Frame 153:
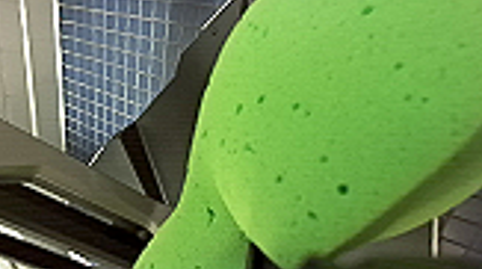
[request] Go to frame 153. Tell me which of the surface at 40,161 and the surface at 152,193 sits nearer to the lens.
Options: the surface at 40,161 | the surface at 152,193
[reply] the surface at 40,161
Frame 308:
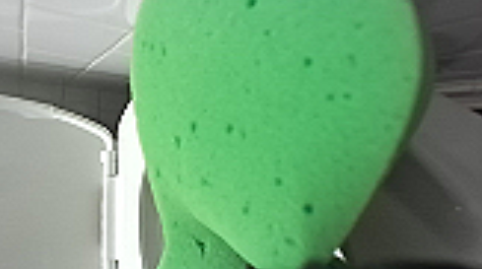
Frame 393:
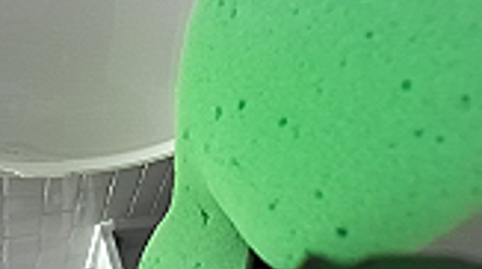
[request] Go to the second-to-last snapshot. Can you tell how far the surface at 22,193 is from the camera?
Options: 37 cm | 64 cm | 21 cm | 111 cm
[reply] 37 cm
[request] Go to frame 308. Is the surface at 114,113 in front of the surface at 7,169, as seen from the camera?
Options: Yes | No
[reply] No
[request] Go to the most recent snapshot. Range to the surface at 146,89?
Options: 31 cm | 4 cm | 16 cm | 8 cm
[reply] 31 cm
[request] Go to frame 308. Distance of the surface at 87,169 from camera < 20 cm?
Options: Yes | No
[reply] No
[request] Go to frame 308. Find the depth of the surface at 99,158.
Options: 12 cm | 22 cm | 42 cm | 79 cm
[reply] 42 cm
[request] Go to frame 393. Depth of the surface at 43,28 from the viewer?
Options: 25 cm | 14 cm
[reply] 25 cm
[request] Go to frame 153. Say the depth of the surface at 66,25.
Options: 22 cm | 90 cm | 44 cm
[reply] 90 cm
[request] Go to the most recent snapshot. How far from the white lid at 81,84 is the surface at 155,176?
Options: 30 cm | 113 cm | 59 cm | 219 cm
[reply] 59 cm
